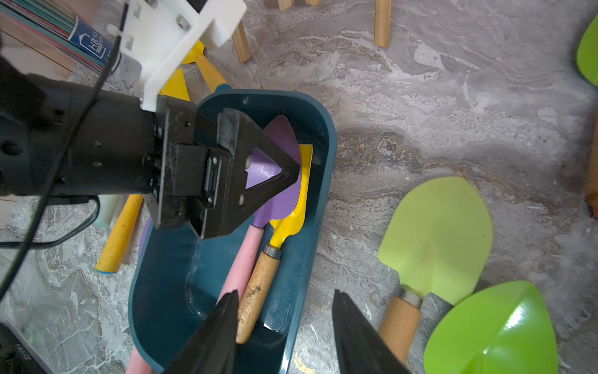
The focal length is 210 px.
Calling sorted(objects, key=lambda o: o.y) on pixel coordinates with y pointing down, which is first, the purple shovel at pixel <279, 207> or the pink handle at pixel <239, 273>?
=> the purple shovel
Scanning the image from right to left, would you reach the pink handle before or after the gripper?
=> after
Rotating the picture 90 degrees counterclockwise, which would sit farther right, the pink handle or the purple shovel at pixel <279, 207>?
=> the pink handle
